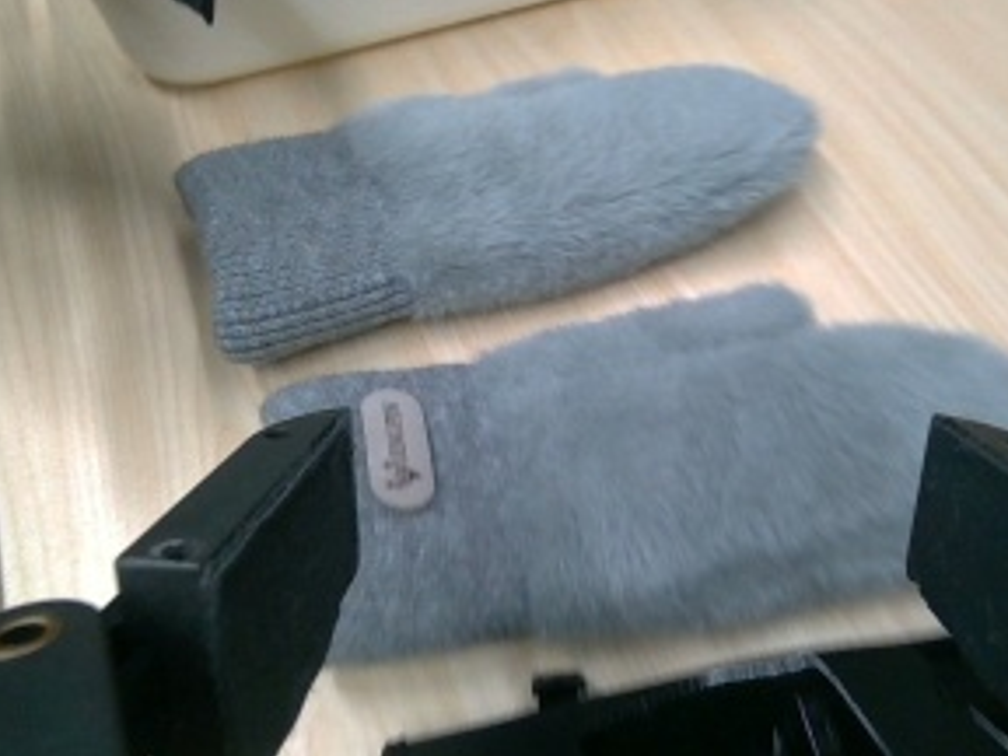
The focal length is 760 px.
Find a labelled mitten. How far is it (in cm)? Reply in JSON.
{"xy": [484, 201], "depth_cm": 25.2}
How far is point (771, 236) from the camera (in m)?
0.283
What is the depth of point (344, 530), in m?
0.091
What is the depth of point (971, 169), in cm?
30.2
